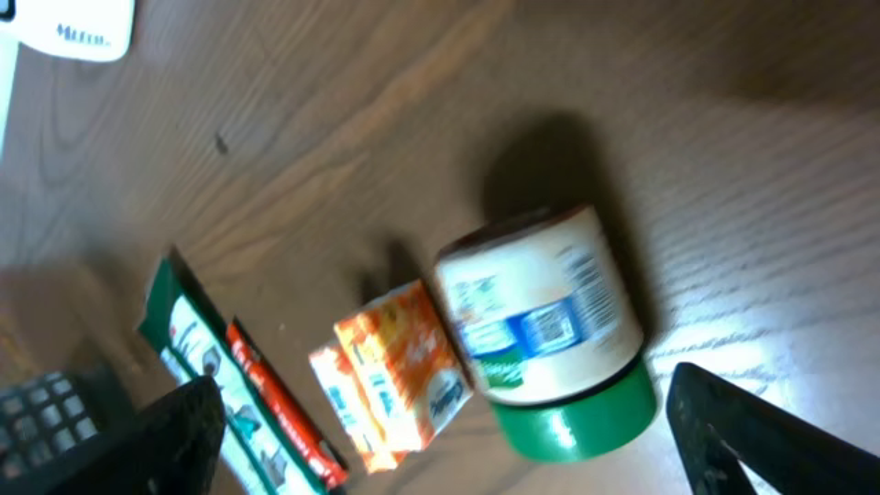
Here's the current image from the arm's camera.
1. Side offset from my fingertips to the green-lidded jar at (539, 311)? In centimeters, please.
It's 3.5 cm to the right.
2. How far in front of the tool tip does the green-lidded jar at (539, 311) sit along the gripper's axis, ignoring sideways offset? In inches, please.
2.3 in along the approach axis.
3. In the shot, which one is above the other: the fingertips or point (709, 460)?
In the shot, the fingertips are above point (709, 460).
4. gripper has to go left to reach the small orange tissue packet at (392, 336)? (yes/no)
yes
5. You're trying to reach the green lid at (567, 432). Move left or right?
Right, judging by the image.
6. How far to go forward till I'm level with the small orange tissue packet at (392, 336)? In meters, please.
About 0.111 m, forward only.
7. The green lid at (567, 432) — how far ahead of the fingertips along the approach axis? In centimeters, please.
I'd say 4.5 cm.
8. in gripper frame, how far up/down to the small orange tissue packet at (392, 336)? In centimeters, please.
You'd move 6.2 cm down.
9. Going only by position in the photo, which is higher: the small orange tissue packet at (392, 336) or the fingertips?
In the photo, the small orange tissue packet at (392, 336) appears higher than the fingertips.
